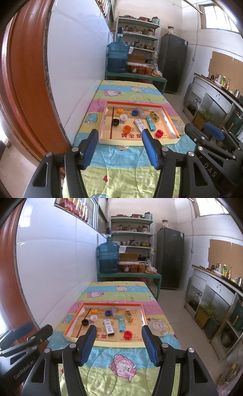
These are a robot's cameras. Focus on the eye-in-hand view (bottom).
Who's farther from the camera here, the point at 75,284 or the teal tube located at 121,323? the point at 75,284
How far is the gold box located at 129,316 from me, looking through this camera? ~0.393 m
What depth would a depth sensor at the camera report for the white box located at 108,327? ~0.346 m
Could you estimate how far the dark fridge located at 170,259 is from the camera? ~1.712 m
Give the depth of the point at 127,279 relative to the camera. ~1.487 m
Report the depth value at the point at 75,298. ~0.555 m
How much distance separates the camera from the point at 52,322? ~0.324 m
